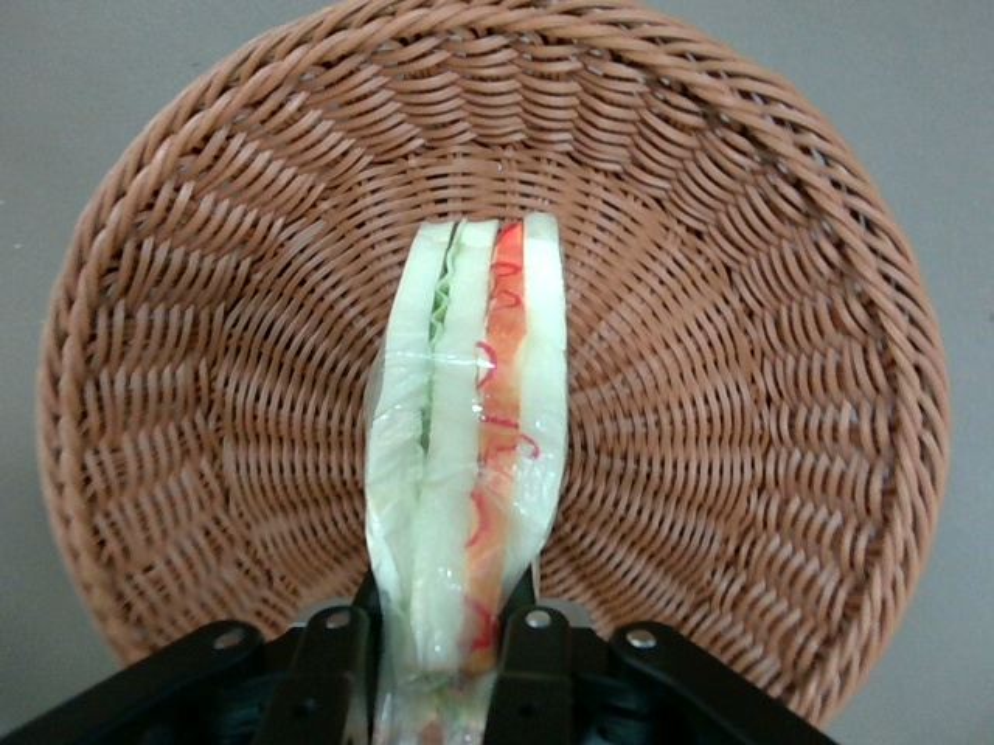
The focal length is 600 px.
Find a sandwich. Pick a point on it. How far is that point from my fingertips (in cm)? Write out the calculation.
Where the fingertips would meet: at (456, 573), depth ≈ 16.3 cm
Sandwich: at (465, 467), depth ≈ 14.0 cm
Ahead = object depth − fingertip depth = 14.0 − 16.3 = -2.3 cm
Right of the fingertips ≈ 0.4 cm
Down from the fingertips ≈ -3.2 cm
Total distance = √(ahead² + right² + down²) = √((-2.3)² + 0.4² + (-3.2)²) = 4.0 cm
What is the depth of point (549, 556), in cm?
24.2
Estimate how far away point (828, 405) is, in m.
0.206
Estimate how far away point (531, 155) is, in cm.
21.7
